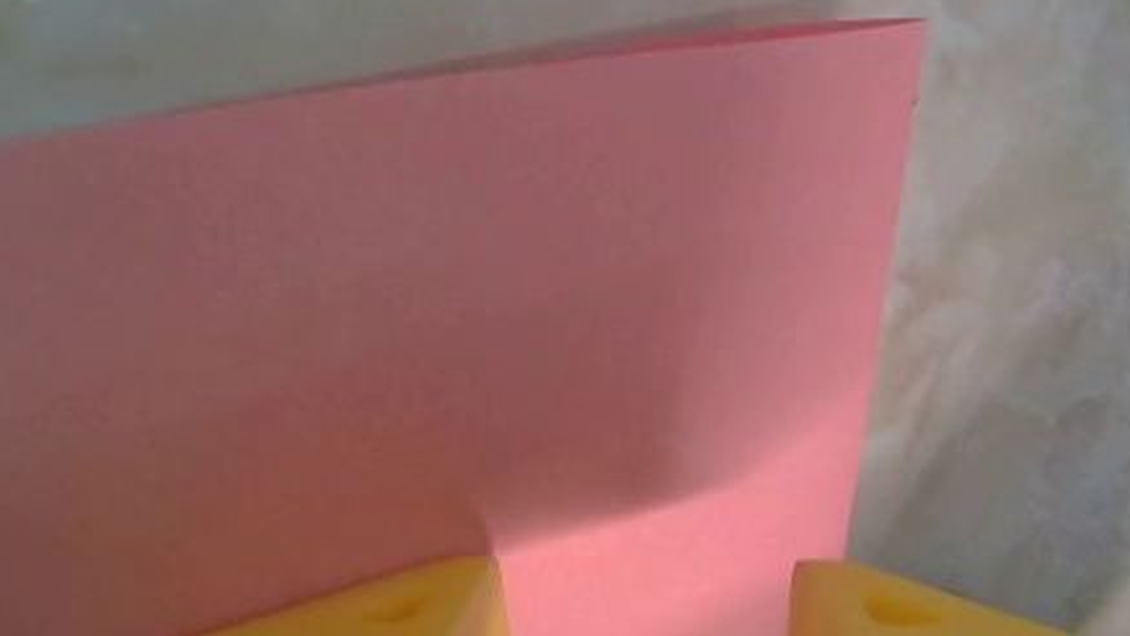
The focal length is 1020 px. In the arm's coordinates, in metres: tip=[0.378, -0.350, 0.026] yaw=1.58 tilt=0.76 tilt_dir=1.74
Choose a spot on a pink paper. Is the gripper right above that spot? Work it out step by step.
Pink paper: at (171, 378)
Spot straight below the gripper: (582, 560)
Error right in the image: about -0.035 m
Error up in the image: about 0.031 m
Image right, in the arm's axes = (cos(yaw), sin(yaw)) = (cos(1.58), sin(1.58)) = (-0.009, 1.000)
Image up, in the arm's axes = (-sin(yaw), cos(yaw)) = (-1.000, -0.009)
Move = error right * image right + error up * image up = -0.035 * (-0.009, 1.000) + 0.031 * (-1.000, -0.009) = (-0.031, -0.035) m
Target = tip + move = (0.378, -0.350) + (-0.031, -0.035) = (0.347, -0.385) m
Length of the move = sqrt((-0.031)^2 + (-0.035)^2) = 0.047 m
Lined up (within 0.02 m)? 0.047 >= 0.02, so no
